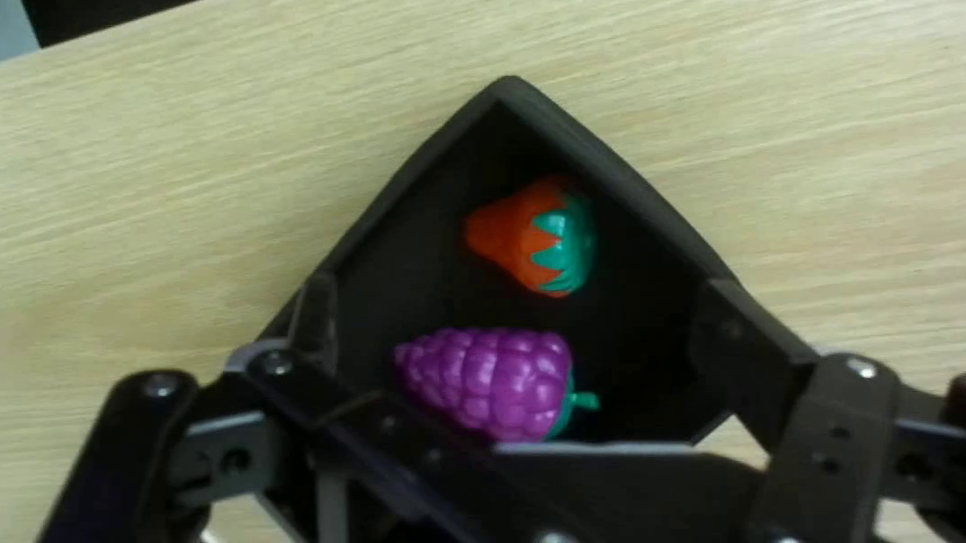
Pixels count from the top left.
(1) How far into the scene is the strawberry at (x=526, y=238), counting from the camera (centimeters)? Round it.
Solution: 25
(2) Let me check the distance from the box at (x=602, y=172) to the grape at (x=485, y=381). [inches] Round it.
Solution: 4
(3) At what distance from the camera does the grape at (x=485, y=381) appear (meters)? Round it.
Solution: 0.26
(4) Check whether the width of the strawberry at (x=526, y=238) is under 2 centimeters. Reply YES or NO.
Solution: NO
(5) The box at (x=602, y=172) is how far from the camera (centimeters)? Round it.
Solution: 23
